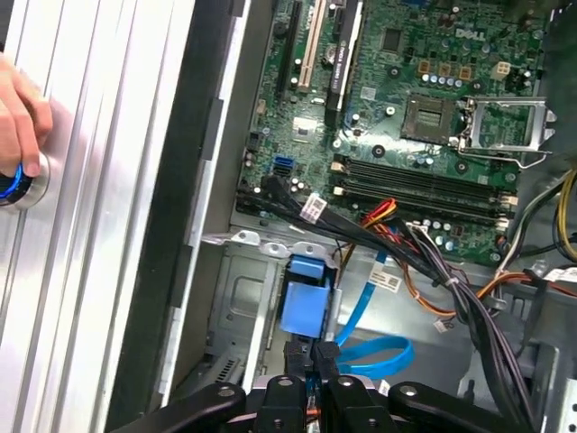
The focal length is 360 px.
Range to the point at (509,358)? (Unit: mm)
228
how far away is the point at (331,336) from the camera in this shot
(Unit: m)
0.196
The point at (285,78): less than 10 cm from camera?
No
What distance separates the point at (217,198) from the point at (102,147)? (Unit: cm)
18.2
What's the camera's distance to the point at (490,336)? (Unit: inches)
9.1
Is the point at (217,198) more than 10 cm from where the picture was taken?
Yes
